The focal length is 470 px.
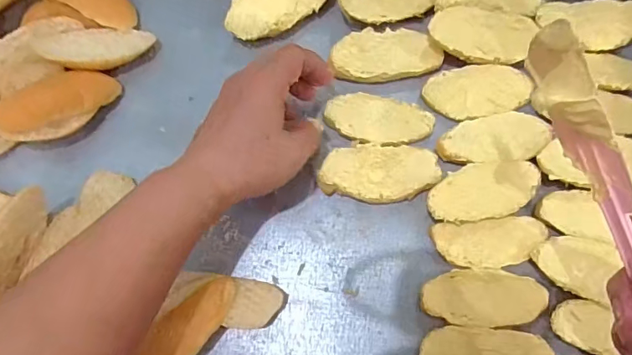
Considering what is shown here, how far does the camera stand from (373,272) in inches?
14.35

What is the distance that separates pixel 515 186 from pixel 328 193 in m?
0.14

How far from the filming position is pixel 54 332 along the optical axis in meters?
0.23

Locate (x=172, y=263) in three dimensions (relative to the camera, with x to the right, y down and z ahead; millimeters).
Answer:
(-83, 51, 284)

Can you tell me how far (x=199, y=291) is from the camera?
34.2cm

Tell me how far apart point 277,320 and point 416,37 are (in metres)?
0.26

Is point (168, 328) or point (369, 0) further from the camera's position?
point (369, 0)

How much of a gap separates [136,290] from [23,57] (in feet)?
0.80

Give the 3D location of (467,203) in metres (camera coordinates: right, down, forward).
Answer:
(0.115, 0.020, 0.347)

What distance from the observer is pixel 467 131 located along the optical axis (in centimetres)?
37.5

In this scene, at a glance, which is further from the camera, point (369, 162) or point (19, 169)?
point (19, 169)

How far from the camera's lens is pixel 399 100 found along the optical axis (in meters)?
0.39

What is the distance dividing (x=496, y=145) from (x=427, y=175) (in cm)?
6.2

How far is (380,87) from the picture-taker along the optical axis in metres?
0.40

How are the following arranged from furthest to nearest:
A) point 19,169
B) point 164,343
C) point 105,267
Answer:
point 19,169 → point 164,343 → point 105,267

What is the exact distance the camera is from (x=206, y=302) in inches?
13.34

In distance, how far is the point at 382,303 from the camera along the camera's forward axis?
14.05 inches

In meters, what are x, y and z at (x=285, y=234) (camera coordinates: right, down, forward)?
(-0.024, 0.046, 0.377)

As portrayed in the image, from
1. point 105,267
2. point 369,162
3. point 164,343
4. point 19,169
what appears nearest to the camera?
point 105,267

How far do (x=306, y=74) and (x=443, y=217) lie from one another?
0.474 feet

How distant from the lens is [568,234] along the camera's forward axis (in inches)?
13.56

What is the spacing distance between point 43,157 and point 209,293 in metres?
0.20

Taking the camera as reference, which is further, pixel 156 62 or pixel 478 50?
pixel 156 62
